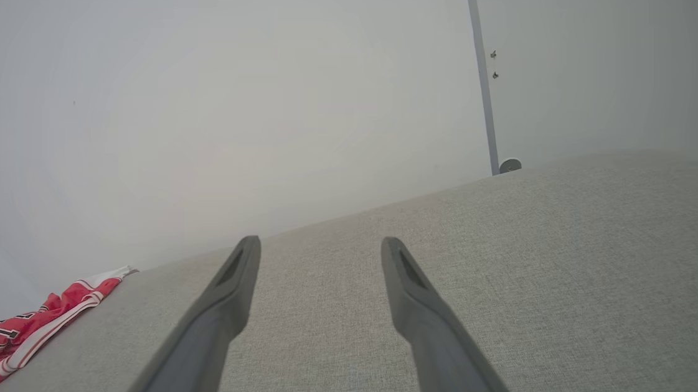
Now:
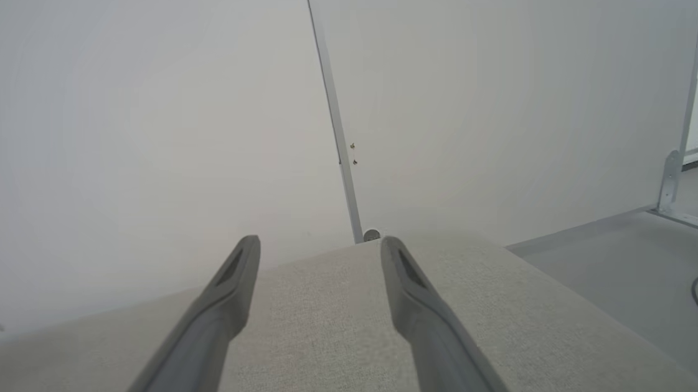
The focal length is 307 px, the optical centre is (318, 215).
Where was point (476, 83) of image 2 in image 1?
out of view
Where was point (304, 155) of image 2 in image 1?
[434, 73]
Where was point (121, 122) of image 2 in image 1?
[241, 59]
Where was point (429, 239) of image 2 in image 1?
[617, 161]
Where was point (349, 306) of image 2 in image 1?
[524, 239]
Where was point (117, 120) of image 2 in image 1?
[237, 58]
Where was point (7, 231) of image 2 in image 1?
[158, 177]
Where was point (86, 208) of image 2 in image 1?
[218, 151]
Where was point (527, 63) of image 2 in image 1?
out of view
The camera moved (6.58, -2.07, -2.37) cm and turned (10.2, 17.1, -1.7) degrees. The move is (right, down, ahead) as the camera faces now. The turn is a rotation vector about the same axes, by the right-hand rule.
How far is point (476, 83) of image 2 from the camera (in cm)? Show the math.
In image 1: out of view, so can't triangulate
Depth ~ 68.2 cm
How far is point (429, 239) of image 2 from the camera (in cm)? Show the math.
In image 1: (617, 161)
Lens distortion: too large to triangulate
Depth ~ 47.1 cm
